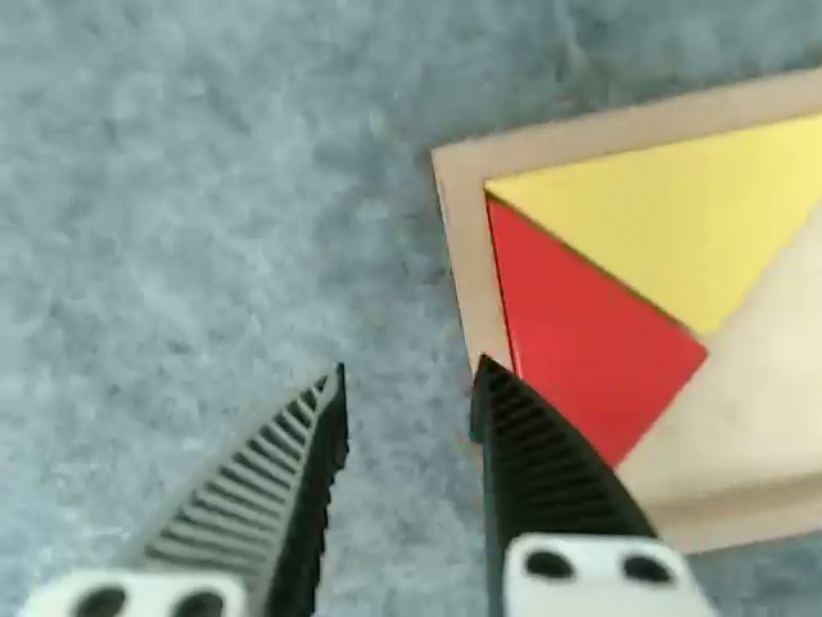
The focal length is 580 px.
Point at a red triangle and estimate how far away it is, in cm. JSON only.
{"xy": [606, 359], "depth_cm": 14.7}
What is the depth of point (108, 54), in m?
0.135
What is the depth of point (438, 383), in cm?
15.4
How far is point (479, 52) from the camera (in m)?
0.136
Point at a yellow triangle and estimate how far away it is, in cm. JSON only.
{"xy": [686, 219], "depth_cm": 14.0}
